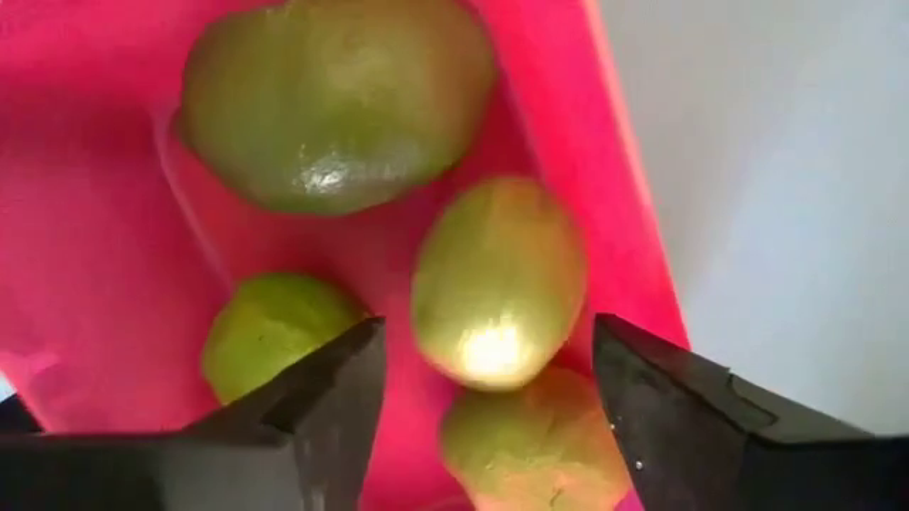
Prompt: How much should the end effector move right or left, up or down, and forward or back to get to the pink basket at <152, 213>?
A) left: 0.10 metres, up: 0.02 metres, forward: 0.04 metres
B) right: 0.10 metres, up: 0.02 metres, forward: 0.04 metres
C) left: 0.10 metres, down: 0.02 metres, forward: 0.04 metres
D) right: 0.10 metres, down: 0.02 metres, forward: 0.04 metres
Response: A

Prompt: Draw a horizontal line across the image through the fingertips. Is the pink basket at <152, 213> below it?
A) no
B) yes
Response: A

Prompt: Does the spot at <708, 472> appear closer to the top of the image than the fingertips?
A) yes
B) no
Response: B

